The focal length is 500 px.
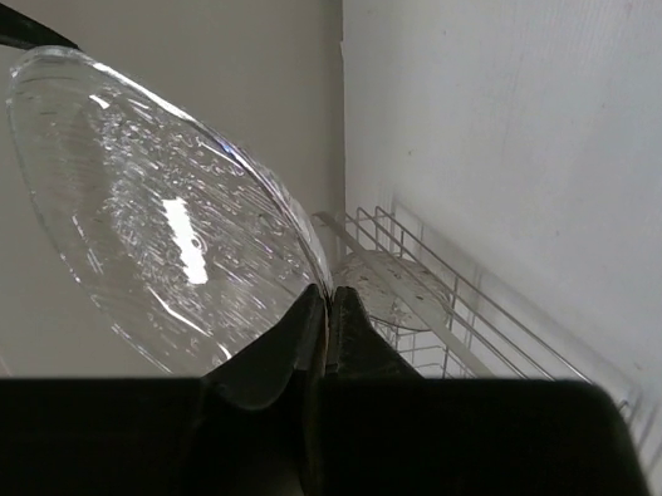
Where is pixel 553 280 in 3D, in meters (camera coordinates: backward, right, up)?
(-0.436, 0.201, -0.029)

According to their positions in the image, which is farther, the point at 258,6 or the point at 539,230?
the point at 258,6

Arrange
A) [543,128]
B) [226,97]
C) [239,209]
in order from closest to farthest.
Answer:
[239,209] < [543,128] < [226,97]

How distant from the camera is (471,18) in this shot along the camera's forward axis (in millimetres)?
434

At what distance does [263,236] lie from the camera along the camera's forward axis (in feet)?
0.57

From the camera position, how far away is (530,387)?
1.31 inches

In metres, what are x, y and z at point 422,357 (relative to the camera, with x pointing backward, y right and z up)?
(-0.705, 0.132, -0.157)

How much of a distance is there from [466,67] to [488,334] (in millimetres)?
288

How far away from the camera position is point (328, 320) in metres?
0.11

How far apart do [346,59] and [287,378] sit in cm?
64.8

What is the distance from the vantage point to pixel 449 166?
20.78 inches

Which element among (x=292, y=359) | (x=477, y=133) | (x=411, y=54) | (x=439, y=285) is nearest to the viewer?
(x=292, y=359)

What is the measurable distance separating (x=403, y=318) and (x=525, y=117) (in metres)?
0.23

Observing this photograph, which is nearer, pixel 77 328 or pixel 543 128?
pixel 543 128

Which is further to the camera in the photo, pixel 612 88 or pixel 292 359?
pixel 612 88

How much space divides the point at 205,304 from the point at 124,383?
0.17 metres

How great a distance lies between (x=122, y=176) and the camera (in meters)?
0.19

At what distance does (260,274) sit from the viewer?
18.0 cm

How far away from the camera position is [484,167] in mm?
477

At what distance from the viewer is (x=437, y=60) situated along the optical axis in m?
0.49

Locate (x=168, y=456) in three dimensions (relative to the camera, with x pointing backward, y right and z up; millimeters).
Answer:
(-33, -11, -14)

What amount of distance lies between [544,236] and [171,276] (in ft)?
1.13
